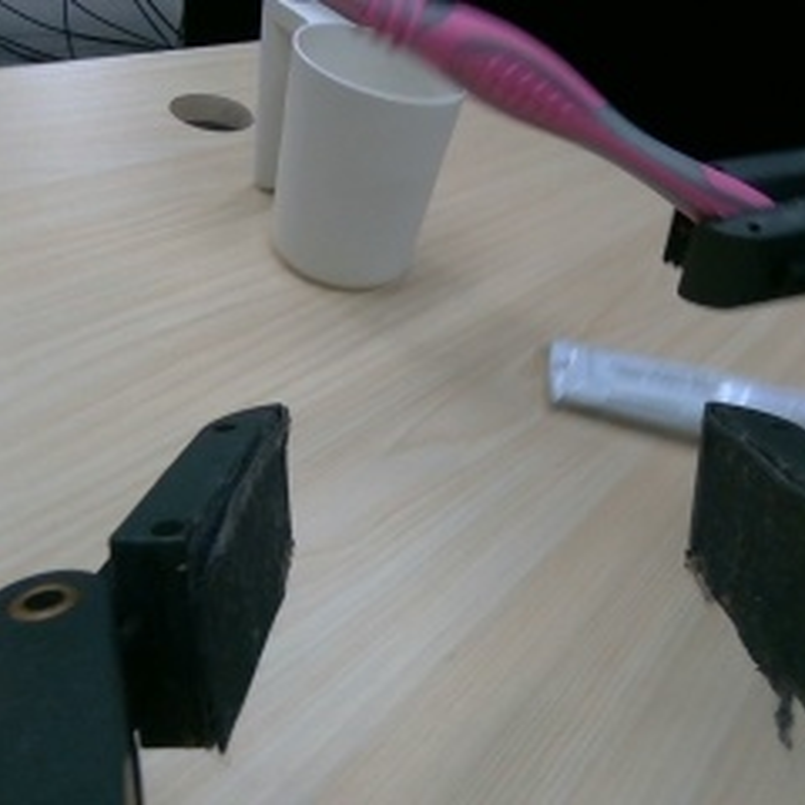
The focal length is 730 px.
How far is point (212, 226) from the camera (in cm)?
34.8
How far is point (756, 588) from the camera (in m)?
0.085
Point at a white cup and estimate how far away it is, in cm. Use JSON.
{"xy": [370, 105], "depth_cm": 27.5}
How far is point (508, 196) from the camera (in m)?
0.444
